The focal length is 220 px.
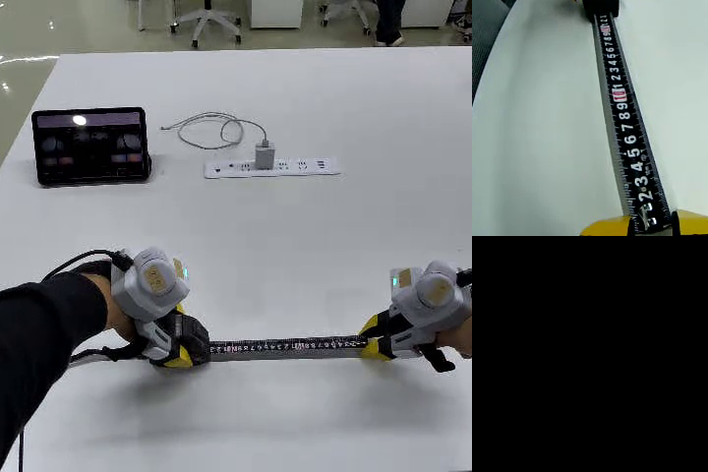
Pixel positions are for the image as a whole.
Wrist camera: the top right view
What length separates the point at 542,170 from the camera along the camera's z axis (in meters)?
0.164

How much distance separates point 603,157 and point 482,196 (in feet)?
0.380

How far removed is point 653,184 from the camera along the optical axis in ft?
0.403

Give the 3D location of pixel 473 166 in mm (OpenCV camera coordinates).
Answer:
(-117, 46, 187)

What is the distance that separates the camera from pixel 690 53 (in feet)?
0.621

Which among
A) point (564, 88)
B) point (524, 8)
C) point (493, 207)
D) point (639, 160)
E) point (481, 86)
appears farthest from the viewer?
point (524, 8)

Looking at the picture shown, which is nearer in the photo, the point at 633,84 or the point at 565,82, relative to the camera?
the point at 633,84

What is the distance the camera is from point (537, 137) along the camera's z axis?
18.2 cm

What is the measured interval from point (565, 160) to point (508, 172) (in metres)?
0.054

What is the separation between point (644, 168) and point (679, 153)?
0.102 ft

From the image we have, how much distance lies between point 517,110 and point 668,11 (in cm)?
21.4

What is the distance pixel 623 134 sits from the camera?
14.8cm

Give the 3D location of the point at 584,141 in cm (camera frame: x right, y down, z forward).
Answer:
(-0.5, 1.8, 16.7)

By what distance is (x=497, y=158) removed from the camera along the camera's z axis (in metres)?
0.183

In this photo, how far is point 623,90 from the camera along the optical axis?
171 millimetres

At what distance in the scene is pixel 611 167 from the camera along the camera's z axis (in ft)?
0.493

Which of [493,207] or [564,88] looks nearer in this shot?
[493,207]
